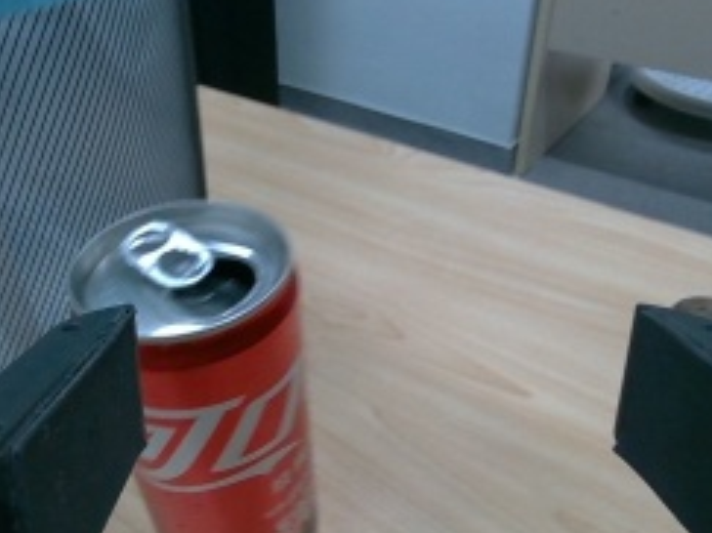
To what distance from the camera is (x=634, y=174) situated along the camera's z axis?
64.13 inches

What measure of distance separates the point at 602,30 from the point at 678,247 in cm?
114.3

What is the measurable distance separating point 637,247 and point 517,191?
0.093 m

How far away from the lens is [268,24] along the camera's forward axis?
1.586 meters

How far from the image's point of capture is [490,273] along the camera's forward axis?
1.288ft

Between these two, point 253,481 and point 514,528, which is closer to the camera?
point 253,481

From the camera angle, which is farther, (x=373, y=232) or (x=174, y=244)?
(x=373, y=232)

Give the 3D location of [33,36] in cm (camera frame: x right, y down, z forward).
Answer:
(-11.1, -7.9, 21.6)

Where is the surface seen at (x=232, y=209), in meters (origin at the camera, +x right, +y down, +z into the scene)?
(-0.034, -0.015, 0.173)

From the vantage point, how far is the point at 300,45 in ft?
5.866

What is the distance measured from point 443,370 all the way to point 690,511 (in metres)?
0.247

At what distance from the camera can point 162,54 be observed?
26.4cm

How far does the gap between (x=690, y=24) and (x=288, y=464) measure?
1.411 meters

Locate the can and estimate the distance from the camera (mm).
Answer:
[230,431], 156 mm

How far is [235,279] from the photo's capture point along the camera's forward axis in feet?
0.515

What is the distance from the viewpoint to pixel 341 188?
47.6 centimetres

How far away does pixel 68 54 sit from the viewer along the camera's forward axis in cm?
22.7

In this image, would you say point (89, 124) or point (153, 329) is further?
point (89, 124)
